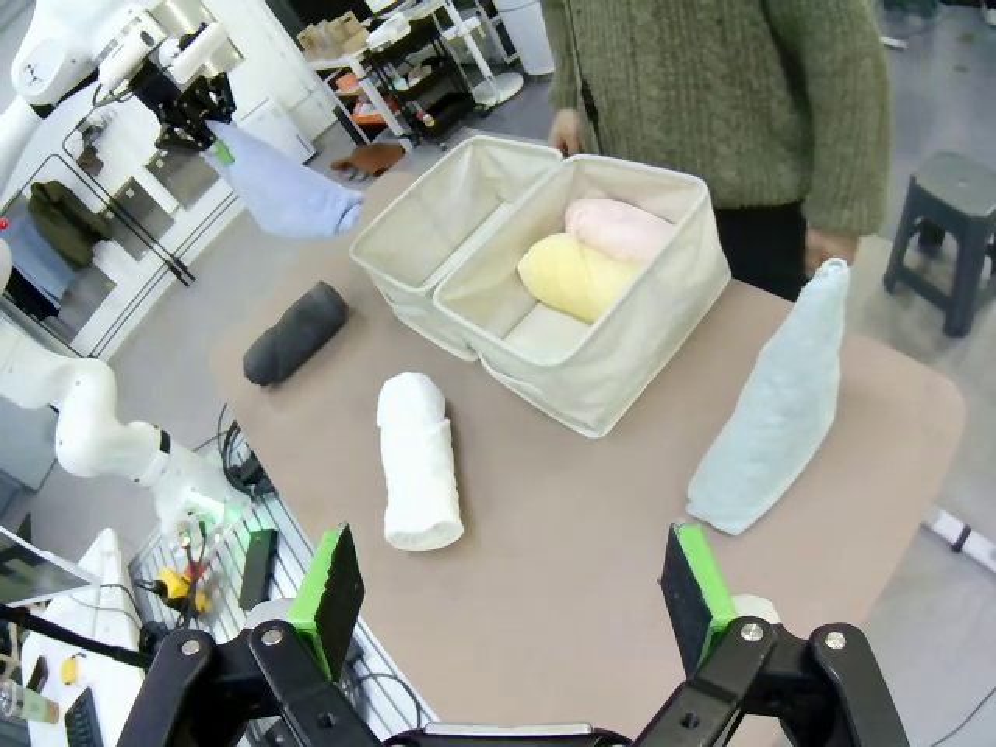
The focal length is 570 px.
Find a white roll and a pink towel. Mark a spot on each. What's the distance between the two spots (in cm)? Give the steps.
White roll: at (424, 522), depth ≈ 56.1 cm
Pink towel: at (624, 232), depth ≈ 65.9 cm
Difference in the image plane ≈ 39.8 cm
Depth difference = 65.9 − 56.1 = 9.8 cm
Total distance = √(difference in the image plane² + depth difference²) = √(39.8² + 9.8²) = 41.0 cm
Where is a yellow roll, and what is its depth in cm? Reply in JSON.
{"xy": [568, 276], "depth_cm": 67.2}
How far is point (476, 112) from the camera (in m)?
3.11
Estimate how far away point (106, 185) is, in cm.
334.7
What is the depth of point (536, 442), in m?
0.65
